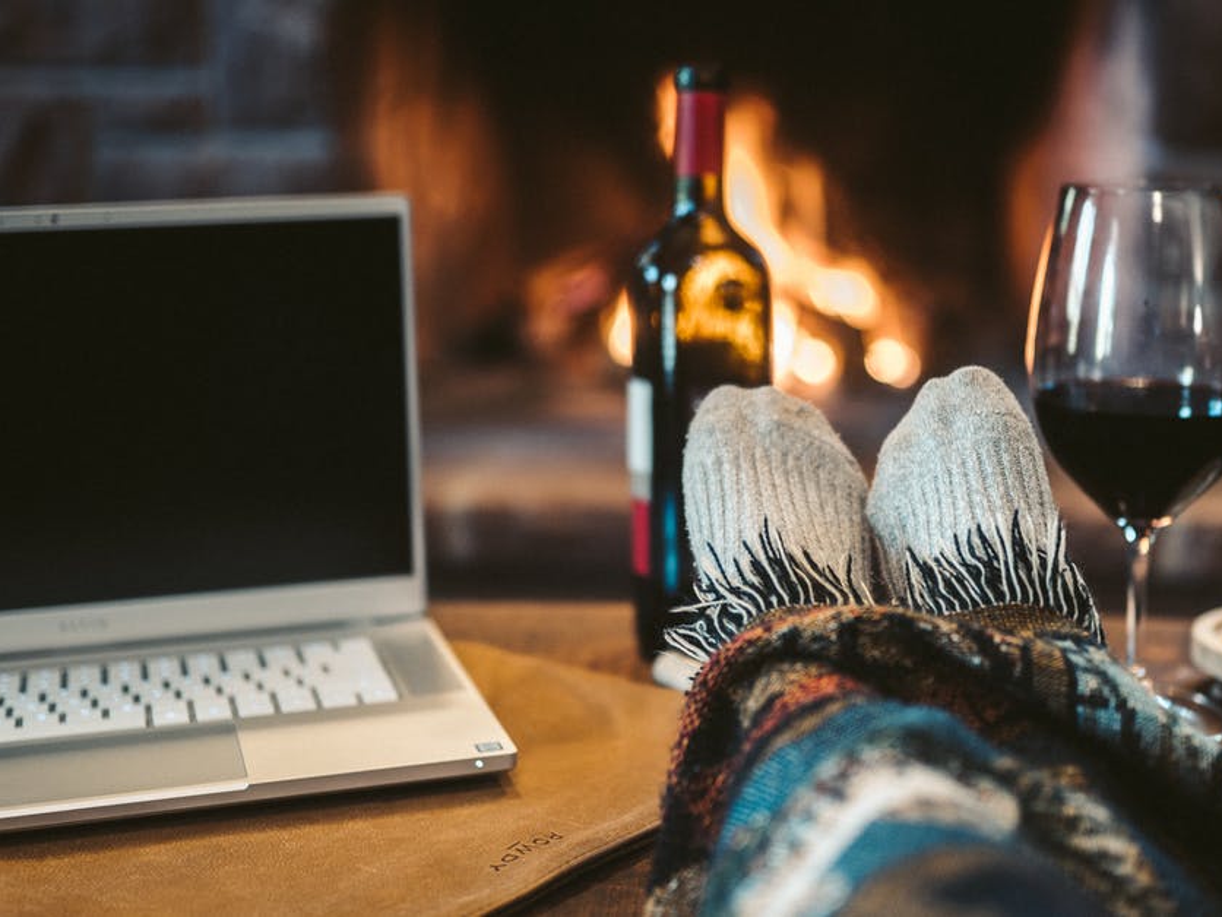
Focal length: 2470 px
the knitted sock seen at (768, 514) width (real) ... 0.11 m
estimated width of the wine bottle ... 0.06 m
the wine bottle size along longest axis ... 0.29 m
